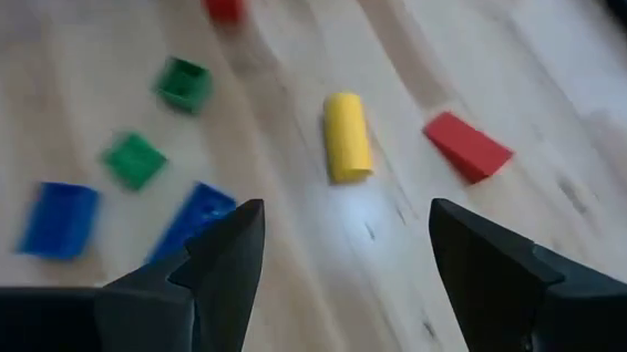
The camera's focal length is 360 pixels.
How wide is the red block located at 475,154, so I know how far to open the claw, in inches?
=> To fit around the red block located at 475,154, the fingers should spread 1.3 inches.
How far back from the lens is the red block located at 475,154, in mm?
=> The range from the camera to the red block located at 475,154 is 271 millimeters.
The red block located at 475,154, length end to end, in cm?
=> Physically, the red block located at 475,154 is about 6.4 centimeters in length.
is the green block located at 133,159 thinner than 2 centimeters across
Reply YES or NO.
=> NO.
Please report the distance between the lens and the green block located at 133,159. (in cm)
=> Along the camera's viewing axis, the green block located at 133,159 is 25.6 centimeters out.
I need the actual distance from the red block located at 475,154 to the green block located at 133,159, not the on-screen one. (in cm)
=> The vector from the red block located at 475,154 to the green block located at 133,159 has a length of 25.2 centimeters.
